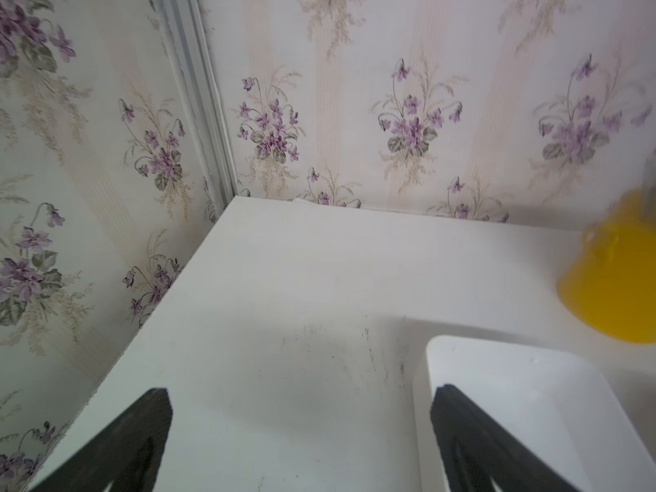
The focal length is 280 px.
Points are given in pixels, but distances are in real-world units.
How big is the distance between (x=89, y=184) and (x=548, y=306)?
53.4 centimetres

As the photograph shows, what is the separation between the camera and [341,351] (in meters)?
0.297

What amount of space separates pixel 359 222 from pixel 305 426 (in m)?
0.289

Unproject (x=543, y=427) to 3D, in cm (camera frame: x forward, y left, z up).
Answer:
(25.4, -18.0, -14.4)

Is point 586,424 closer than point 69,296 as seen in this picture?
Yes

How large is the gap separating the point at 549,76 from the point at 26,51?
561mm

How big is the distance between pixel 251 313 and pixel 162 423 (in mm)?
244

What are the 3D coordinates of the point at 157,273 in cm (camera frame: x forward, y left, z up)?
(39.3, 25.8, -3.8)

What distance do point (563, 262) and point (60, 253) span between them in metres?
0.599

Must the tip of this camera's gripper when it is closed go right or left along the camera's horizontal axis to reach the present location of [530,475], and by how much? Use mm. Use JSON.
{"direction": "right", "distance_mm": 52}

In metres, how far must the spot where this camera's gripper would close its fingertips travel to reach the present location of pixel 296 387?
0.192

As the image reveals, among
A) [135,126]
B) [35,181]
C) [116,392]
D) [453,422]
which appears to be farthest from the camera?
[135,126]

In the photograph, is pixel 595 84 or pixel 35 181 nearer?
pixel 35 181

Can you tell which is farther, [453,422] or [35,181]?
[35,181]

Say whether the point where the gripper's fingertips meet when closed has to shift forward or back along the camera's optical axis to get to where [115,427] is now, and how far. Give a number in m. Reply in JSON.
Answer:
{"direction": "back", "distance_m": 0.026}

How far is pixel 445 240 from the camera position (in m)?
0.426

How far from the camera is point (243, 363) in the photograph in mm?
284

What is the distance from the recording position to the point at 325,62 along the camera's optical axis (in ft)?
1.267

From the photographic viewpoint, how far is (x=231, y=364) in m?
0.283

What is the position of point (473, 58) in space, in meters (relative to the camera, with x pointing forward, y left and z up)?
(0.367, -0.182, 0.223)

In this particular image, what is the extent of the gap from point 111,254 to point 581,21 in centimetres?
60.6

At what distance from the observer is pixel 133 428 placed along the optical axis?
0.236ft

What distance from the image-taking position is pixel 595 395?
0.750 feet

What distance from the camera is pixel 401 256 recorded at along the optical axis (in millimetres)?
400

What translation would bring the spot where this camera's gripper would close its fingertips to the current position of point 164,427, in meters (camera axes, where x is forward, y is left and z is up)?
(-0.006, 0.046, -0.008)

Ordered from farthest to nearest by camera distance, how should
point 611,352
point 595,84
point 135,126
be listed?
point 595,84 > point 135,126 > point 611,352

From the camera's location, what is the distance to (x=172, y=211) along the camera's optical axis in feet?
1.345
